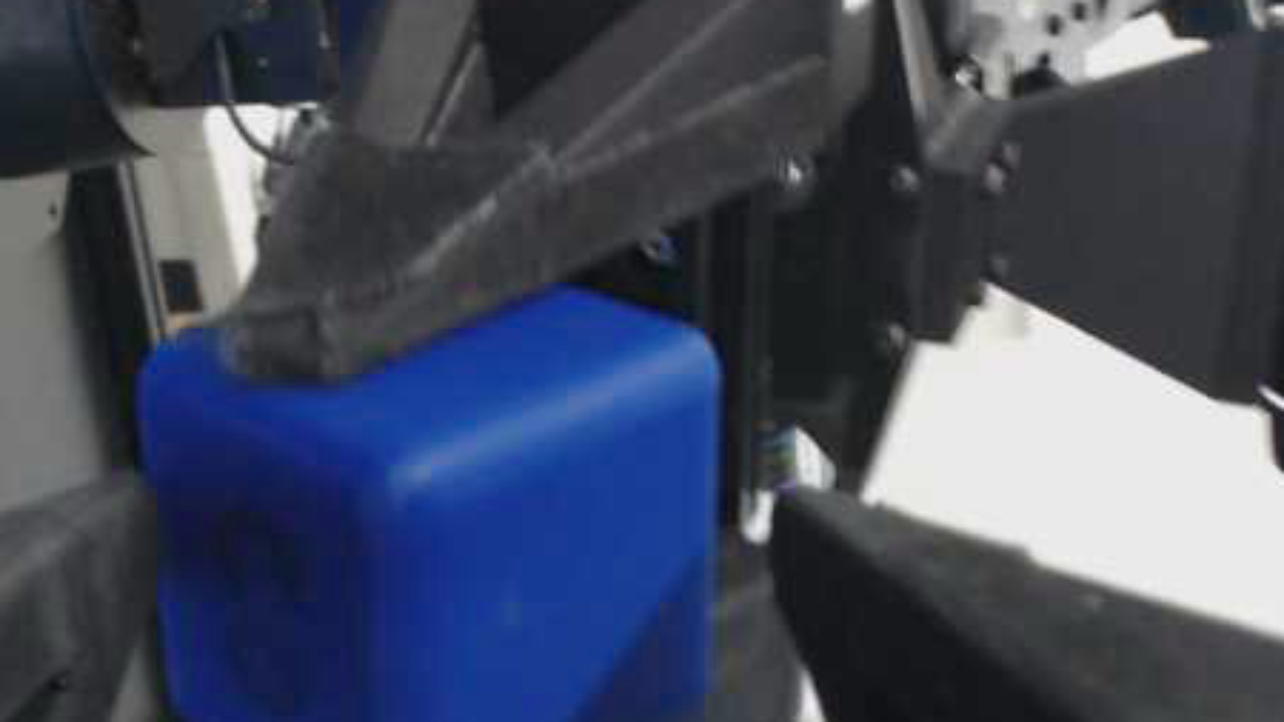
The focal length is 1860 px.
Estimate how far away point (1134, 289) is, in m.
0.253
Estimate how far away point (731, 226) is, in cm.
22.3
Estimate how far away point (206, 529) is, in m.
0.158
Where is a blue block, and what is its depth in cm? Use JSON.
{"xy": [437, 577], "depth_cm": 14.5}
